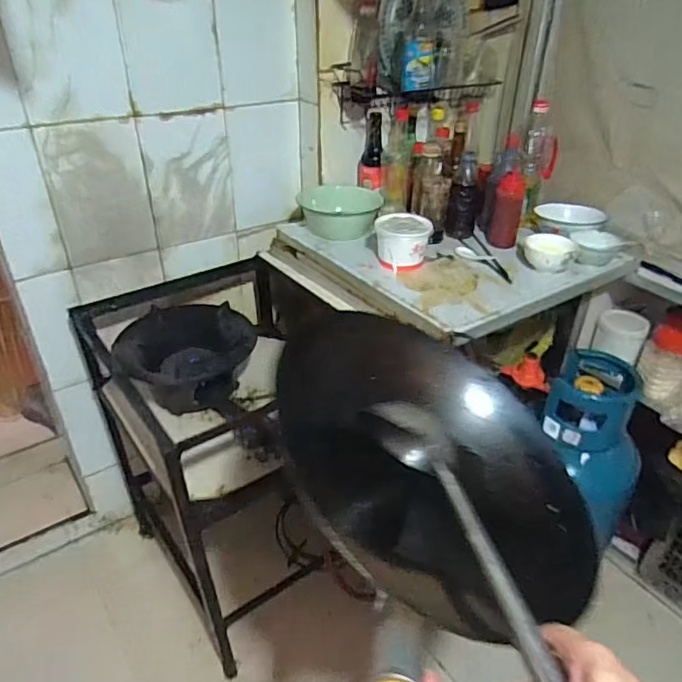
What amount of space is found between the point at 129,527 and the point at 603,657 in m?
1.560

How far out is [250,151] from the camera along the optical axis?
54.94 inches

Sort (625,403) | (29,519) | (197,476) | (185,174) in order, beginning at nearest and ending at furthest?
(197,476) → (625,403) → (185,174) → (29,519)

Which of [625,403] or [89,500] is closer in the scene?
[625,403]

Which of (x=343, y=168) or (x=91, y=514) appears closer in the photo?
(x=343, y=168)

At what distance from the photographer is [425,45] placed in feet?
4.136

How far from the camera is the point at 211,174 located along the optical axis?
1368mm

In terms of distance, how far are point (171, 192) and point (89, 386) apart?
0.518m

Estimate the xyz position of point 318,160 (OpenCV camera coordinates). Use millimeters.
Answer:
(-56, -456, 1446)

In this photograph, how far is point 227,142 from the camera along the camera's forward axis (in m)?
1.354

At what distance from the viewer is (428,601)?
0.527 metres

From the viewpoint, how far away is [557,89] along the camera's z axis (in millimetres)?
1418

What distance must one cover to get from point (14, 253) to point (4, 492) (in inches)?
32.67

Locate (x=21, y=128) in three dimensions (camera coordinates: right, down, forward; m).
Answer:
(-0.605, -0.403, 1.103)

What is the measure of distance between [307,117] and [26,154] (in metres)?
0.655

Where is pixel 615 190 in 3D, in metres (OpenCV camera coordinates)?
(0.676, -0.369, 1.375)

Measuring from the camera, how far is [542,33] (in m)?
1.408

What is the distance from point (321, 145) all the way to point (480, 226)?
44.2cm

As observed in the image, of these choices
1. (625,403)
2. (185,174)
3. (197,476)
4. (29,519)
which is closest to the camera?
(197,476)

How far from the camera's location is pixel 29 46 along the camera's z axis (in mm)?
1064

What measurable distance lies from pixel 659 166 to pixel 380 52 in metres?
0.698

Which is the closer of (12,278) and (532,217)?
(12,278)

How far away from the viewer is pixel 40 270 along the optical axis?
1233 millimetres
